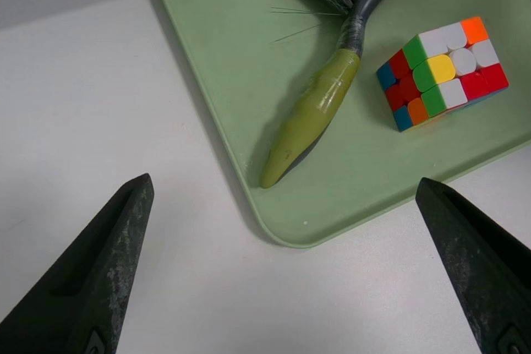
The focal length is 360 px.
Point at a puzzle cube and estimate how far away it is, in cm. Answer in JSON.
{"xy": [441, 74], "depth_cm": 23.4}
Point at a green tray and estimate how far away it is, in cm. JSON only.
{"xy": [356, 178], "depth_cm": 27.5}
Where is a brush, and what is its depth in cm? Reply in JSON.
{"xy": [302, 130], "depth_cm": 24.2}
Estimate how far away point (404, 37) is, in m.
0.30
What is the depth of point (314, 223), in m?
0.27
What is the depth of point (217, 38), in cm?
26.7
